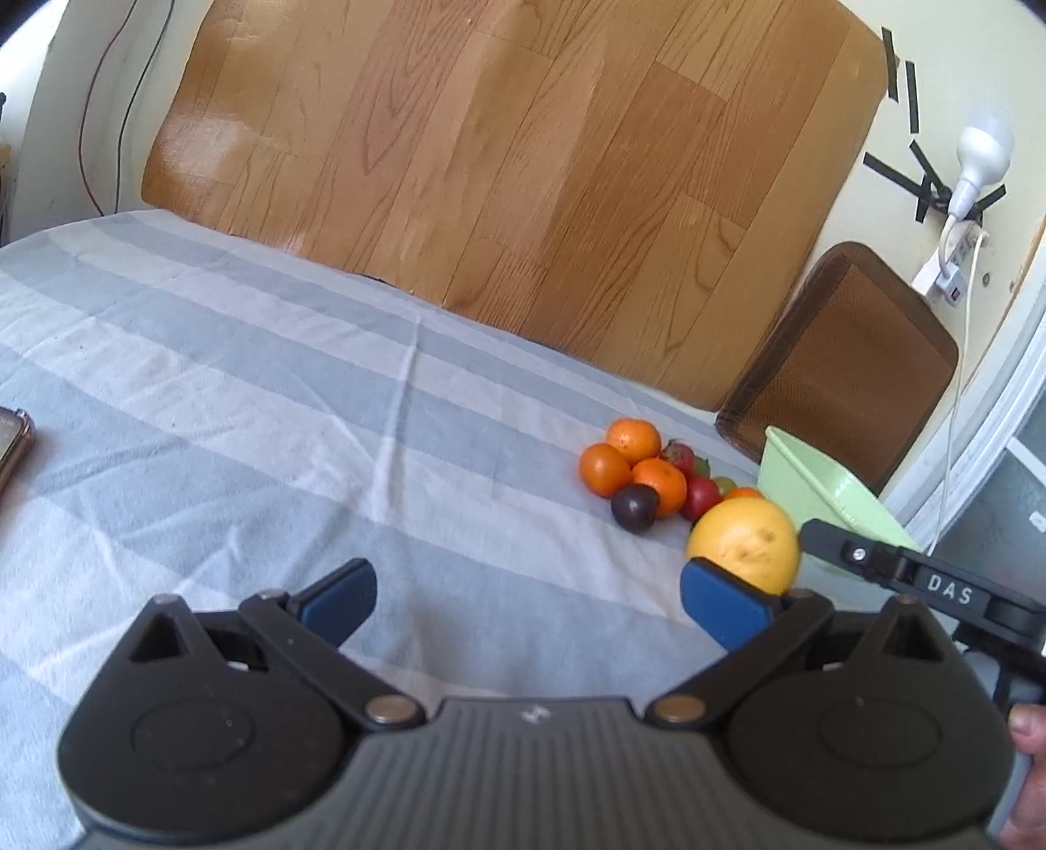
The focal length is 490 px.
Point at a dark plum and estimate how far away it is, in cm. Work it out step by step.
Position in the image: (632, 507)
Edges: (630, 533), (636, 484)
Apparent span = √((636 − 630)² + (533 − 484)²) = 49 px
True span ≈ 2.7 cm
Distance from the camera = focal length × true span / apparent span = 490 × 2.7 / 49 = 27.0 cm
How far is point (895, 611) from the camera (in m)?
0.074
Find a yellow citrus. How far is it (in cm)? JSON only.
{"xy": [746, 539], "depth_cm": 24.4}
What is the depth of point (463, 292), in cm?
49.0
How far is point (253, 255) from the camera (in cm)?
36.9
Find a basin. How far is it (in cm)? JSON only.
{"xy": [804, 471], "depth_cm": 37.4}
